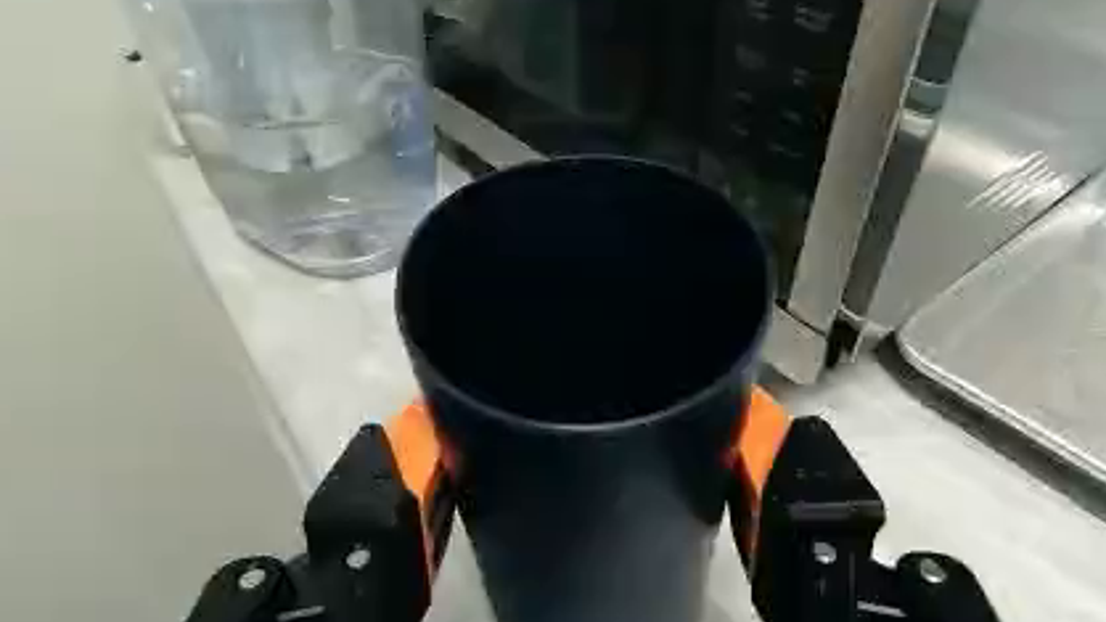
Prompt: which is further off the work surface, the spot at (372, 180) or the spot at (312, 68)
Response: the spot at (312, 68)

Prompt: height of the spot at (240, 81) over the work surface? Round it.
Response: approximately 13 cm

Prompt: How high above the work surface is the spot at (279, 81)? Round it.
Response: approximately 13 cm

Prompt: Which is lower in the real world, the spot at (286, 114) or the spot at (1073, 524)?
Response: the spot at (1073, 524)

